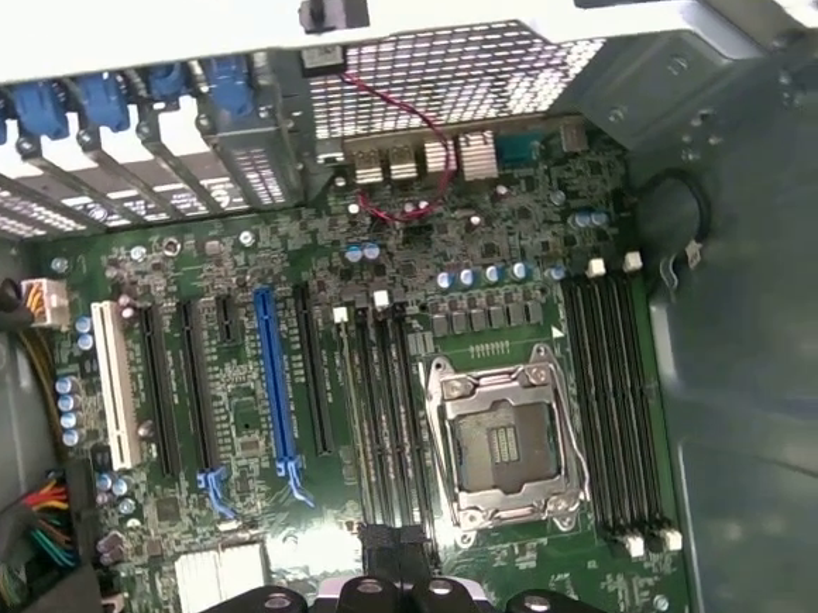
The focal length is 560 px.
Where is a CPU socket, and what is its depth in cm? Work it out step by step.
Position in the image: (509, 460)
Endpoints: (498, 367), (517, 521)
Size in the image = √((517 − 498)² + (521 − 367)²) = 155 px
Physical size ≈ 8.3 cm
Depth = focal length × physical size ÷ size in the image = 560 × 8.3 ÷ 155 = 30.0 cm
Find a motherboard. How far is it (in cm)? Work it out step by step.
Position in the image: (289, 379)
Endpoints: (94, 464), (656, 379)
Size in the image = √((656 − 94)² + (464 − 379)²) = 568 px
Physical size ≈ 30.7 cm
Depth = focal length × physical size ÷ size in the image = 560 × 30.7 ÷ 568 = 30.3 cm
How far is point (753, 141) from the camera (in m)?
0.216
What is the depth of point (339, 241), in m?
0.302
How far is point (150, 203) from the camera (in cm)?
26.1
